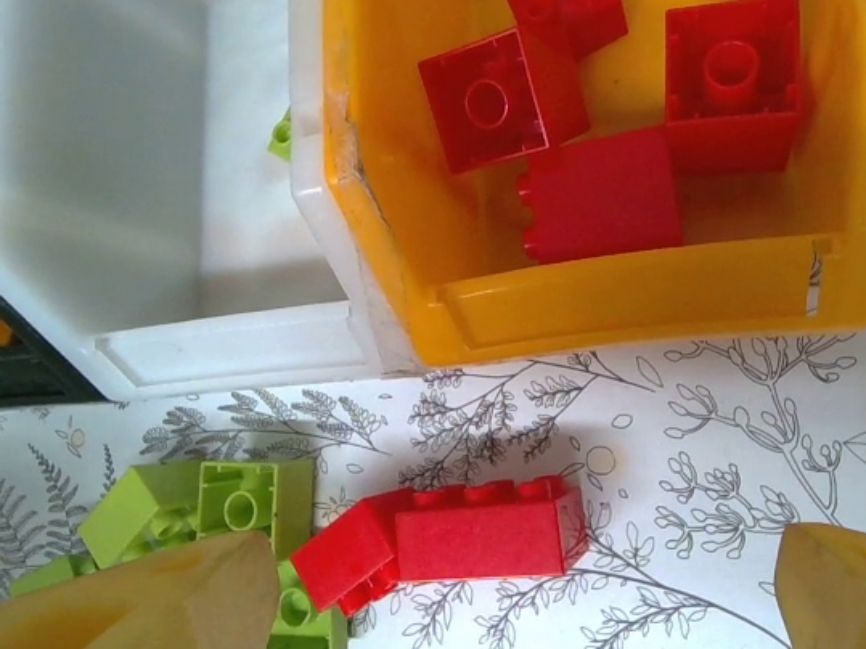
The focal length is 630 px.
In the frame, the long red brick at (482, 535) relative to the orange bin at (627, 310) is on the left.
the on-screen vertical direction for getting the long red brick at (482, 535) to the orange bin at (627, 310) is up
